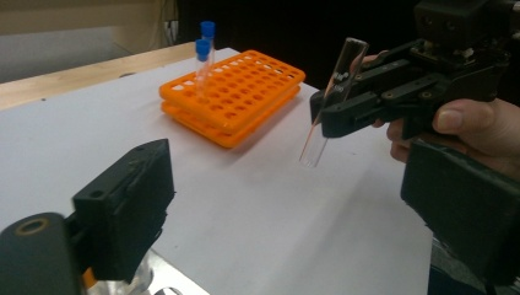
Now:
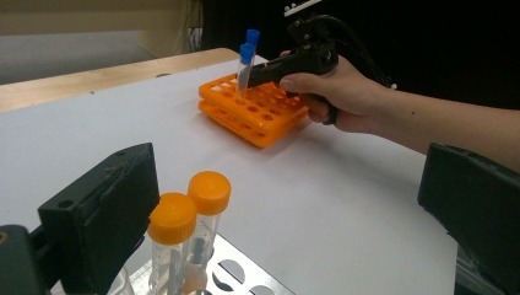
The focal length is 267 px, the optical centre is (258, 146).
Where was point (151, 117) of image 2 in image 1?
[110, 122]
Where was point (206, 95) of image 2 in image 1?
[167, 95]
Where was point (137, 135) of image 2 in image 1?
[94, 143]
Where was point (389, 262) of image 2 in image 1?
[360, 260]
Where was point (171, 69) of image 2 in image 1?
[136, 68]
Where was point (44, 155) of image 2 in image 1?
out of view
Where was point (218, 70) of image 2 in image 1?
[187, 66]
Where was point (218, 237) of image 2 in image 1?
[161, 258]
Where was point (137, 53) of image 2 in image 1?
[113, 50]
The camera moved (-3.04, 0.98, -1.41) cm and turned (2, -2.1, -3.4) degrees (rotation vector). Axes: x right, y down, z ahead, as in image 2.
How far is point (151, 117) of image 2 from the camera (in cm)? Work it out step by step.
Match in image 1: (110, 122)
Lens distortion: small
With the camera's turn undone = (110, 122) rotated by (-2, 2.1, 3.4) degrees = (124, 123)
Parallax in x = 124 - 151 = -27 px
Pixels from centre = 124 - 258 = -134 px
Depth = (focal length * move right - pixels from centre * move ahead) / parallax = (267 * (-3.04) - (-134) * (-1.41)) / (-27) = (-811.68 - 188.94) / (-27) = -1000.62 / (-27) = 37.1 cm
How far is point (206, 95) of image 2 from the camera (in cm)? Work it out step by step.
Match in image 1: (167, 95)
Lens distortion: small
With the camera's turn undone = (167, 95) rotated by (-2, 2.1, 3.4) degrees = (181, 100)
Parallax in x = 181 - 206 = -25 px
Pixels from centre = 181 - 258 = -77 px
Depth = (focal length * move right - pixels from centre * move ahead) / parallax = (267 * (-3.04) - (-77) * (-1.41)) / (-25) = (-811.68 - 108.57) / (-25) = -920.25 / (-25) = 36.8 cm
